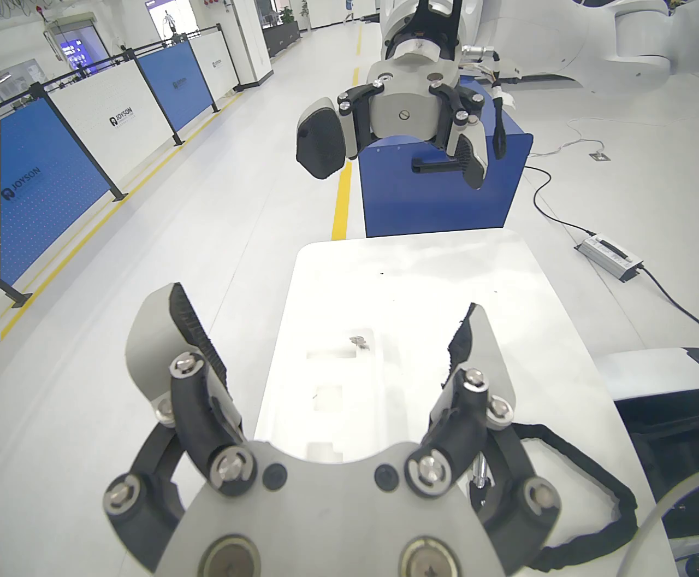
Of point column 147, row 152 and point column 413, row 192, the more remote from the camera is point column 147, row 152.
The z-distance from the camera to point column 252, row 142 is 3.19 metres.
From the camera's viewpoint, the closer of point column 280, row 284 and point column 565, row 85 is point column 280, row 284.
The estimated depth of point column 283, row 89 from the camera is 4.76 metres.
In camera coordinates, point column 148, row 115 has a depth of 3.17 metres.
